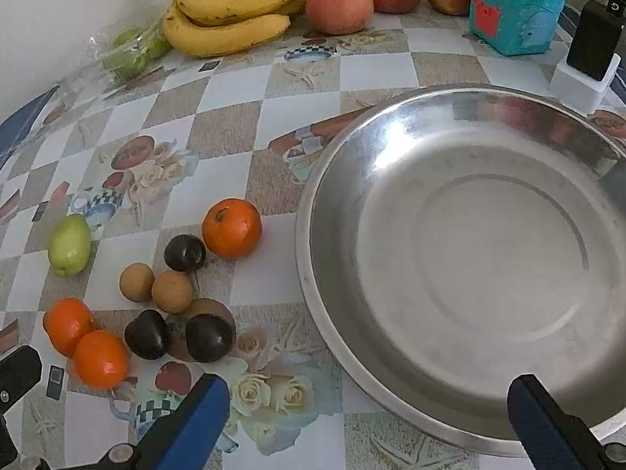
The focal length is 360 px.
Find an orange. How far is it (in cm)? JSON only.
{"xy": [232, 226], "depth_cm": 19.2}
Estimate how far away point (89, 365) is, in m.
0.16
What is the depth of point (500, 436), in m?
0.13
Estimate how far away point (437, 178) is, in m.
0.23
